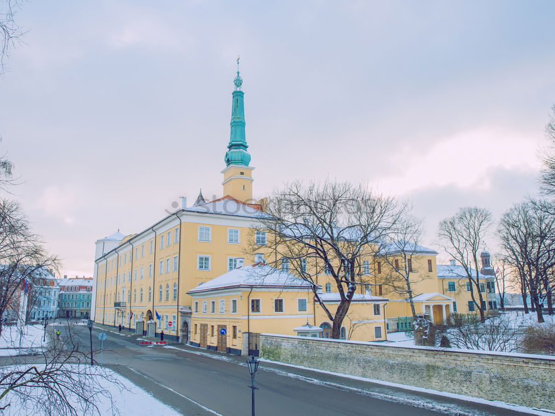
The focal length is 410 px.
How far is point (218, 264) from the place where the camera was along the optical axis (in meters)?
41.8

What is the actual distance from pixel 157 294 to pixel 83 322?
41.8 metres

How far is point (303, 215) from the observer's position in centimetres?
2569

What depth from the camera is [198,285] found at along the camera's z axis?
38780 millimetres

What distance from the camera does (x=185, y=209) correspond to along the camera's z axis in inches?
1577

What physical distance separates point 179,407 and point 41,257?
659 centimetres

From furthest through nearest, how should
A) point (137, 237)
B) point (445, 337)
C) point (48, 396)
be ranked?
point (137, 237) → point (445, 337) → point (48, 396)

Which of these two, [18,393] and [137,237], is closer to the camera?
[18,393]

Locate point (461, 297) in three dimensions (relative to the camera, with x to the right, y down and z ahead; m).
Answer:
(27.37, 13.33, 62.18)

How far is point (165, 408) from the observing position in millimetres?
13460

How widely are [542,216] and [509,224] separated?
16.4 m

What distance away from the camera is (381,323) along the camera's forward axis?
38.1 metres

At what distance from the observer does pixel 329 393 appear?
16.3 m

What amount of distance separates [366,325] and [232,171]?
29.1m

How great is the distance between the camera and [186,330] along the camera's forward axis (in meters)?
37.5

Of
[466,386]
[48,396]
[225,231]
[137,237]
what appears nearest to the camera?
[48,396]

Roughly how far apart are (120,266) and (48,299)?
173 ft

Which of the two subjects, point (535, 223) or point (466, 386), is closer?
point (466, 386)

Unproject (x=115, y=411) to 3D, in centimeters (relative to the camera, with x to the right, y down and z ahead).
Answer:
(-494, 623, 1252)

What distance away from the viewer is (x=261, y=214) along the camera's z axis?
33.6m

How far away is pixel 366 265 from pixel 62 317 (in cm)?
2201

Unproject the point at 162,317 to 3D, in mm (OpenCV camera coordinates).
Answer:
(-12125, 11526, 43134)
